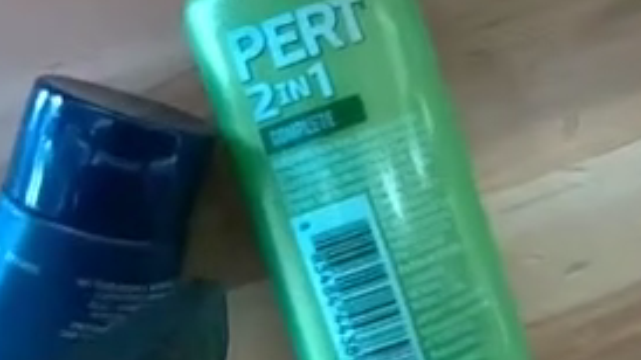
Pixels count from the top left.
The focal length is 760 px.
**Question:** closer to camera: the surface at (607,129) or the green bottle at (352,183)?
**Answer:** The green bottle at (352,183) sits closer.

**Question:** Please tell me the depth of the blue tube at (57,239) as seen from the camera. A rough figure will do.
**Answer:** Depth: 4 inches.

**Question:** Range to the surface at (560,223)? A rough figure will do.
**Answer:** It's roughly 6 inches from the lens.

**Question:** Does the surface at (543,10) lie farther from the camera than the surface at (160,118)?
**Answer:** Yep.

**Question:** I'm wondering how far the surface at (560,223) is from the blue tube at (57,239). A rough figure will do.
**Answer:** About 3 inches, straight-line.

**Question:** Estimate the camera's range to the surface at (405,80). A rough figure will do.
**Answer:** I'd estimate 5 inches.

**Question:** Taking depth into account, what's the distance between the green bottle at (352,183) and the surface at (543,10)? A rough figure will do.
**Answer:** Somewhere around 2 inches.

